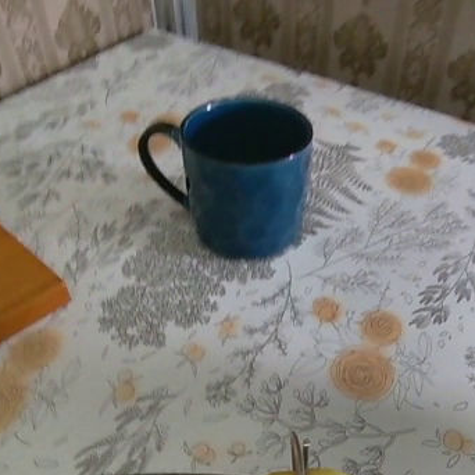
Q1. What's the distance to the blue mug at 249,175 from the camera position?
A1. About 13.1 in.

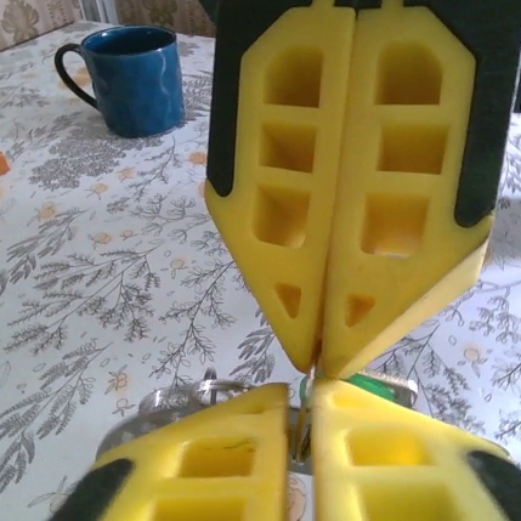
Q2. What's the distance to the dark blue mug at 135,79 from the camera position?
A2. About 16.9 in.

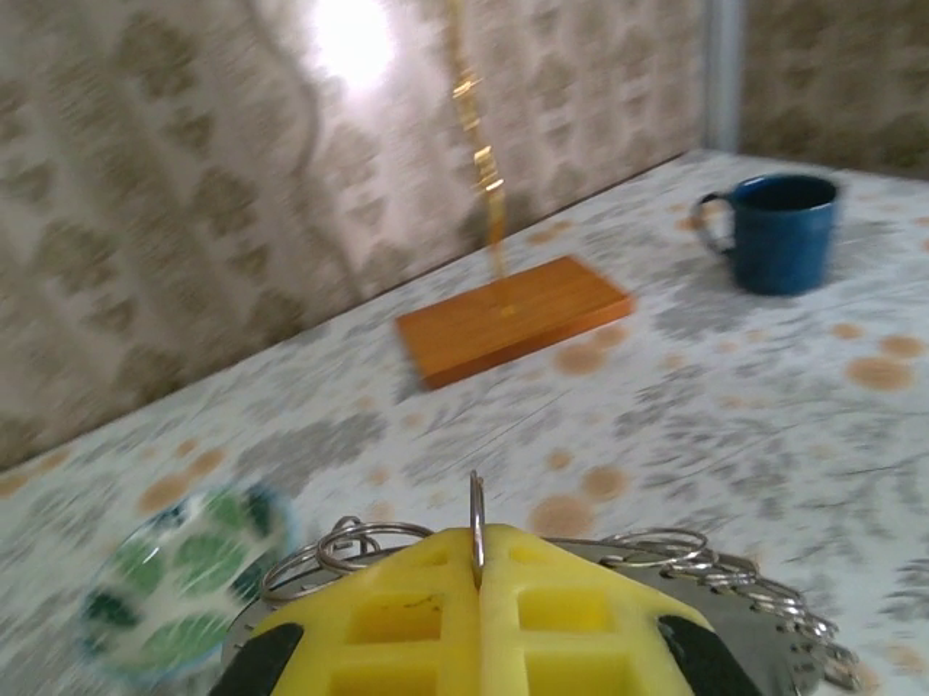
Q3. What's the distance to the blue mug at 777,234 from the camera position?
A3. About 18.5 in.

